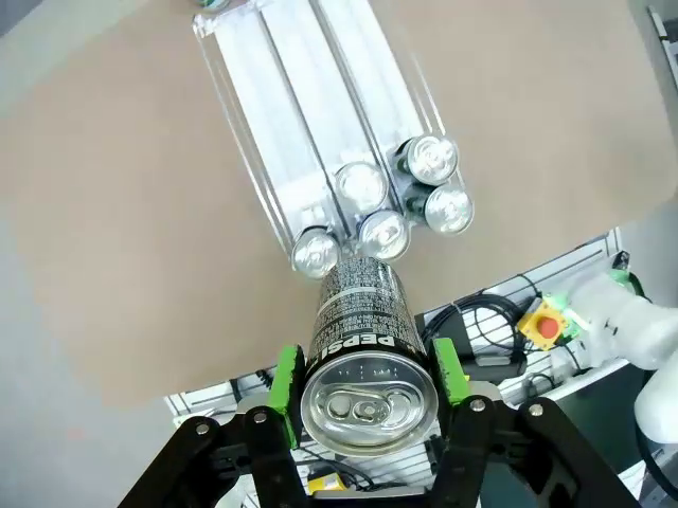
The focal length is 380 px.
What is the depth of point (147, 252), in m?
0.522
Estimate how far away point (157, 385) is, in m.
0.580
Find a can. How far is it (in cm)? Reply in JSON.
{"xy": [429, 158], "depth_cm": 36.1}
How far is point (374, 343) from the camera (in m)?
0.137
